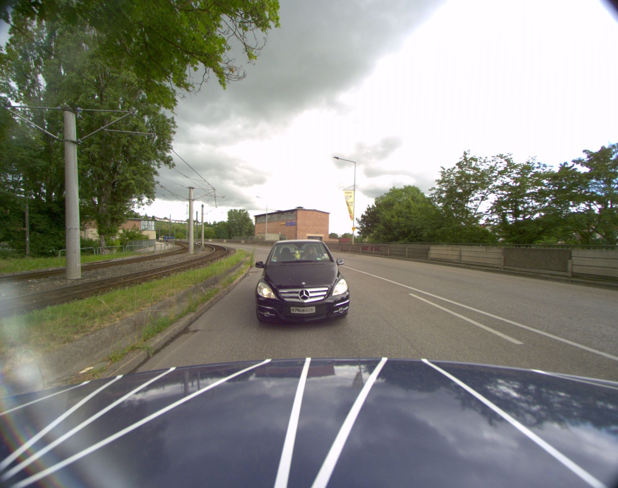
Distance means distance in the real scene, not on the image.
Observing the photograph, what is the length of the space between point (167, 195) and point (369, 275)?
20.4m

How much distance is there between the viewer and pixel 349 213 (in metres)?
26.3

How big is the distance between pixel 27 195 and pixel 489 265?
3248 cm

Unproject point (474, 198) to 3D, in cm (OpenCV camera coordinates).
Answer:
(1395, -384, 1901)

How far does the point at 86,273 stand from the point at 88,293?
4.33 meters

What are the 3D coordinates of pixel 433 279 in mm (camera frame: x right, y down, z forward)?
(4971, 1412, 8984)

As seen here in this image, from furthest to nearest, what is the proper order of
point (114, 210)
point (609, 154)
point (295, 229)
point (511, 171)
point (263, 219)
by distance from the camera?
point (263, 219), point (295, 229), point (114, 210), point (511, 171), point (609, 154)

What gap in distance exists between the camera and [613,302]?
17.9 ft

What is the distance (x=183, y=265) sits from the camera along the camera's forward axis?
15.3 meters

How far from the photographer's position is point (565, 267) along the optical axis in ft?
24.0

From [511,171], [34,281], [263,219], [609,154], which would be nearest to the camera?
[34,281]

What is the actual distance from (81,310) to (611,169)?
2237cm

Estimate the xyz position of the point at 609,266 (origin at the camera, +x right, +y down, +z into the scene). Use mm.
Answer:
(8445, 645, 6330)

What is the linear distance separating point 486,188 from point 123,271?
25739 millimetres

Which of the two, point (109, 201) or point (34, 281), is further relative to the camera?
point (109, 201)

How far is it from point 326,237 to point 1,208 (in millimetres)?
52031

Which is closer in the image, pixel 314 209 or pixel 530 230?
pixel 530 230

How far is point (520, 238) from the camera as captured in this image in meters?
15.1

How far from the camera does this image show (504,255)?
30.5ft

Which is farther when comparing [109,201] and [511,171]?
[109,201]

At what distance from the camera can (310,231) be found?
5726 cm

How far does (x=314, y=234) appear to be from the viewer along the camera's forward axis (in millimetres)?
58313

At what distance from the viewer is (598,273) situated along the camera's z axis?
657cm
